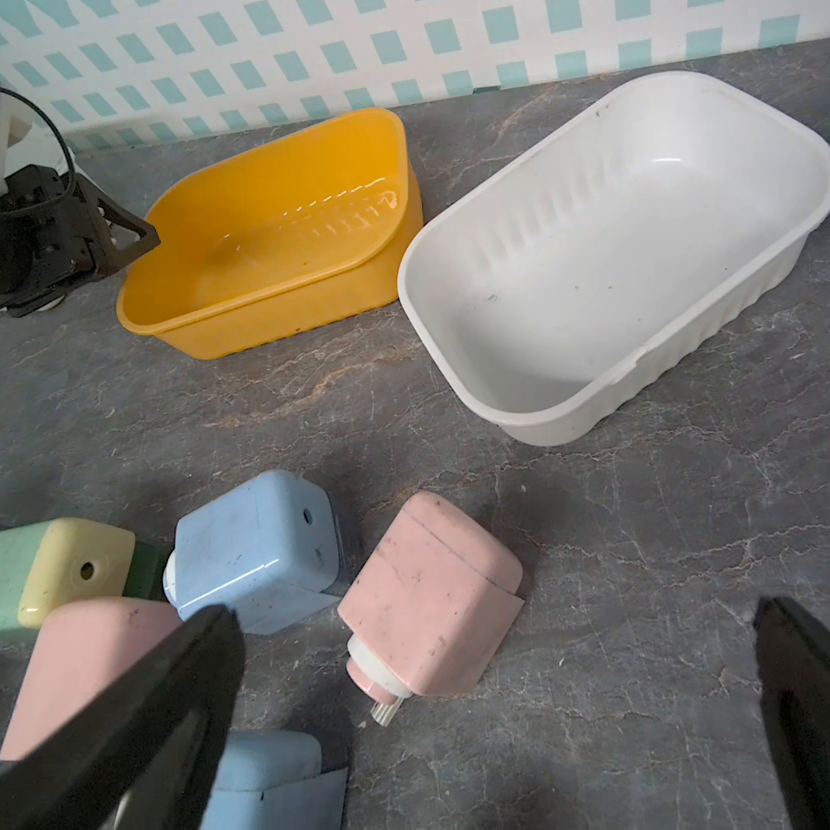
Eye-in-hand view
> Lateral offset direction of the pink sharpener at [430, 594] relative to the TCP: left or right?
Left
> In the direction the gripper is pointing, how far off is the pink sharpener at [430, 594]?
92 mm
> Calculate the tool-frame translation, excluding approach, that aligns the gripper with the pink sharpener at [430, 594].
27 mm left, 98 mm down
